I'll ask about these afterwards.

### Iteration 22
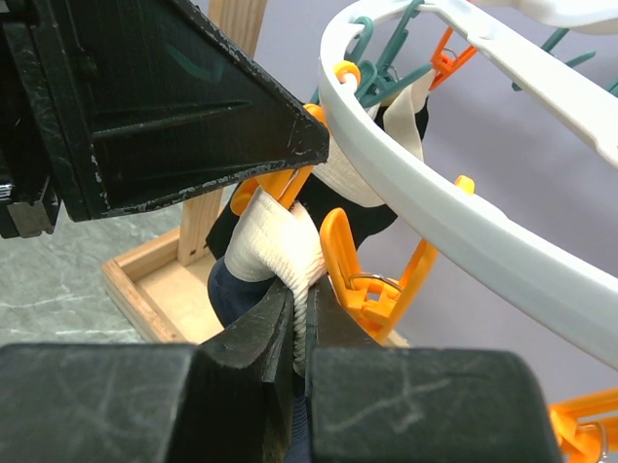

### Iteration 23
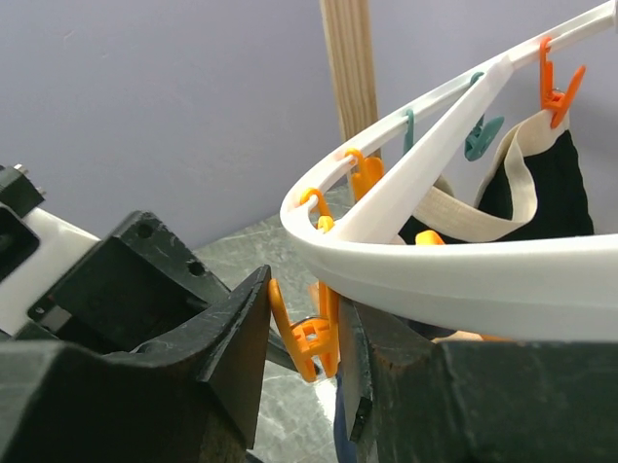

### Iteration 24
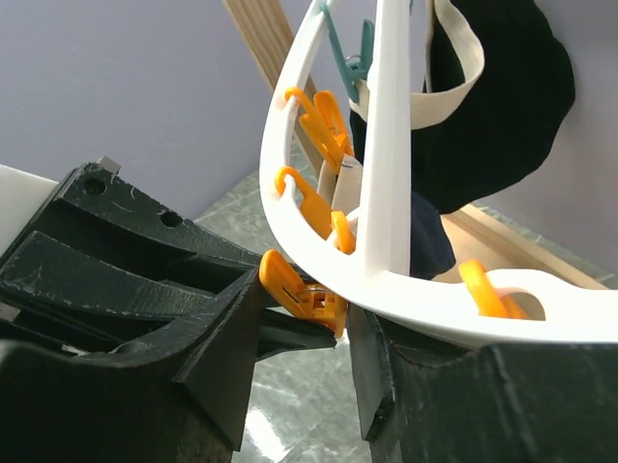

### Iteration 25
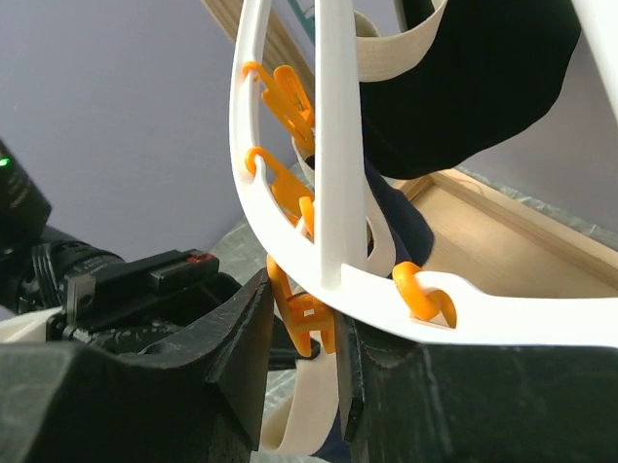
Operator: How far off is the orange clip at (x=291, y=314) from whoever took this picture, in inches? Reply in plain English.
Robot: Roughly 5.4 inches.
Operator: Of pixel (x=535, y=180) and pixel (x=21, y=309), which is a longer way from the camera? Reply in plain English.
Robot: Pixel (x=535, y=180), I'd say.
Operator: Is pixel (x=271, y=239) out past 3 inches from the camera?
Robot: yes
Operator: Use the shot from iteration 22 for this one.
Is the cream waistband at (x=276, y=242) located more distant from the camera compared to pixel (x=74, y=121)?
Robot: yes
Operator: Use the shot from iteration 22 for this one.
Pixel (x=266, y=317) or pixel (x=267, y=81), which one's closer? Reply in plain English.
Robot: Pixel (x=266, y=317) is in front.
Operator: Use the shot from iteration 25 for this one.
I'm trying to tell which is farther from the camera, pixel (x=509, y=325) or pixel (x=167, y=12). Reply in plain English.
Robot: That's pixel (x=167, y=12).
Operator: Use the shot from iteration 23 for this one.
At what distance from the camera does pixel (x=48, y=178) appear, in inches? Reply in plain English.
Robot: Maybe 26.8 inches.
